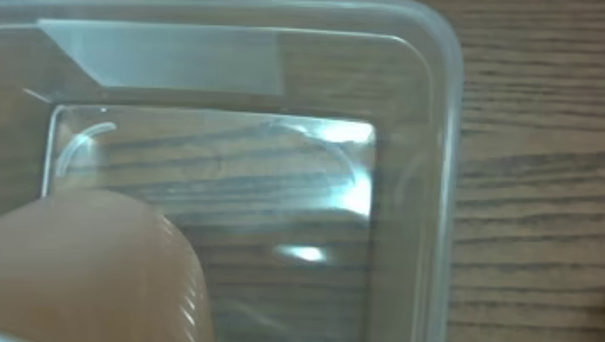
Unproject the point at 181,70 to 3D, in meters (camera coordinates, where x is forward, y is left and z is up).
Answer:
(0.219, 0.049, 0.040)

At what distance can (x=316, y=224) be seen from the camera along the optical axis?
248mm

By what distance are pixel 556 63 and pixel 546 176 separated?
0.157ft

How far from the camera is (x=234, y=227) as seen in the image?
0.249 metres

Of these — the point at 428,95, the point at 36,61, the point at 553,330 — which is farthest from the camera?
the point at 553,330

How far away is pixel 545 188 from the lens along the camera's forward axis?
246 mm

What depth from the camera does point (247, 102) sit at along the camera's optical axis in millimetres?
251

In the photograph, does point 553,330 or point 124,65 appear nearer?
point 124,65

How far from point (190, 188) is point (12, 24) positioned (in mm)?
106

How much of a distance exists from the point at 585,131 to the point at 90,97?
8.59 inches

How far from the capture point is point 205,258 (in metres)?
0.248

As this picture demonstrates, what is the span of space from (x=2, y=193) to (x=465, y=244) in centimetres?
19.7

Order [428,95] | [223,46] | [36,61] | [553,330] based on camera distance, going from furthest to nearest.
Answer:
[553,330] > [36,61] > [223,46] > [428,95]

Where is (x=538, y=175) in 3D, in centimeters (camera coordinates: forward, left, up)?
(24.7, -9.7, -0.3)

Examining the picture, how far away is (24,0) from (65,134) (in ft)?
0.352

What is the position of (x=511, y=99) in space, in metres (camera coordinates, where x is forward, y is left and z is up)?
(0.252, -0.086, 0.029)

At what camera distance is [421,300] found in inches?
5.77

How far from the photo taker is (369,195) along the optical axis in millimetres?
248

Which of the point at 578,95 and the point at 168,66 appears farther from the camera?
the point at 578,95

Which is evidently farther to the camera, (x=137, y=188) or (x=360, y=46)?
(x=137, y=188)

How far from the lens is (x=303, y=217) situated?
0.815 feet

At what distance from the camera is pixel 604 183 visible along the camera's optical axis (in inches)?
9.67

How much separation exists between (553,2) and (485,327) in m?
0.140
